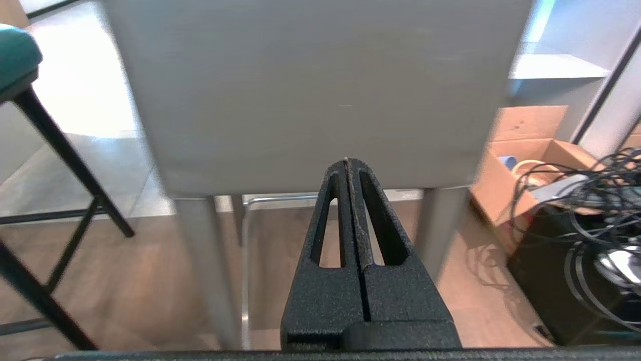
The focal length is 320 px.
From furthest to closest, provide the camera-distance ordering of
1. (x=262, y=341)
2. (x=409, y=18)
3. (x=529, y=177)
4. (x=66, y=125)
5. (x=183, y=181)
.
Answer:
(x=66, y=125) → (x=529, y=177) → (x=262, y=341) → (x=183, y=181) → (x=409, y=18)

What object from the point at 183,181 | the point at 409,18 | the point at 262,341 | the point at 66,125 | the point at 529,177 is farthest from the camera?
the point at 66,125

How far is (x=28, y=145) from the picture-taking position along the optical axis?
1.302m

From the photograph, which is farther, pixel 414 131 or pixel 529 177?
pixel 529 177

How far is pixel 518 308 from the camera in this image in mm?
844

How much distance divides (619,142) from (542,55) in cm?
36.0

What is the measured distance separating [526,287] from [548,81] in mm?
778

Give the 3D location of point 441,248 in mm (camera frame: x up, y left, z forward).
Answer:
(-97, -174, 473)

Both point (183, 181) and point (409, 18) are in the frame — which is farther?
point (183, 181)

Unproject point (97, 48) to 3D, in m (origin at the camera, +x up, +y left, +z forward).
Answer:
(0.989, 1.659, 2.352)

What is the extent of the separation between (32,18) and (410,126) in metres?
4.143

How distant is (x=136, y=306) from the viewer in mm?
820

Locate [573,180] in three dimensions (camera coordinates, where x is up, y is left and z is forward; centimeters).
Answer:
(0.8, -69.4, 88.9)

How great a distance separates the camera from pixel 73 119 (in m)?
1.551

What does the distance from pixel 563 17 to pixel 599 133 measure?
1.383 ft

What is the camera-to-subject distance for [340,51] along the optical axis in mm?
284

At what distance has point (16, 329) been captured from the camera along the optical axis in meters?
0.632

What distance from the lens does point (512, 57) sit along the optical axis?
0.306 meters

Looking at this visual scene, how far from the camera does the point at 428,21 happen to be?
0.910ft

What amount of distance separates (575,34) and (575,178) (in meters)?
0.529

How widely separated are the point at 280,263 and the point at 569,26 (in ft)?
4.037

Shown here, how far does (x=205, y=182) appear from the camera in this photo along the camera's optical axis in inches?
13.90

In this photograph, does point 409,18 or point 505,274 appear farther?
point 505,274
